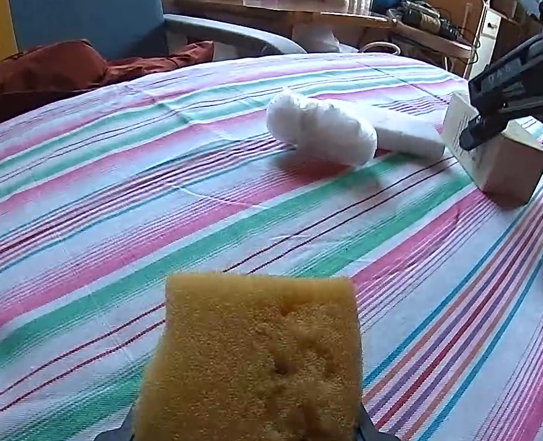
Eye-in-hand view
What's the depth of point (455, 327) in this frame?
15.1 centimetres
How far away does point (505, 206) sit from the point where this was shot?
24.8 centimetres
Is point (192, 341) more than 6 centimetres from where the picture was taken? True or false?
true
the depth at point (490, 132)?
23.7 centimetres
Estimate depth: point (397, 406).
11.9 centimetres
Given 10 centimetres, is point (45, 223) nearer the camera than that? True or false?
false
